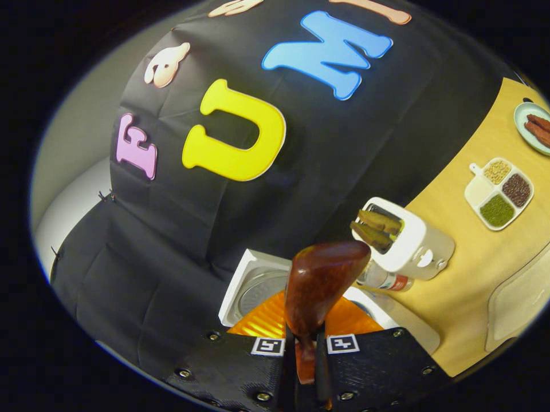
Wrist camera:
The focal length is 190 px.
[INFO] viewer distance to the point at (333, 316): 8.6 cm
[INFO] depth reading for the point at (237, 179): 55.3 cm
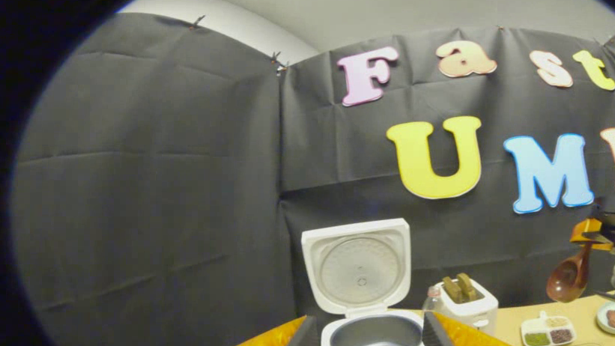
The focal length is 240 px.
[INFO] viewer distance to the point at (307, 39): 254.4 cm
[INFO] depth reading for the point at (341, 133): 100.0 cm
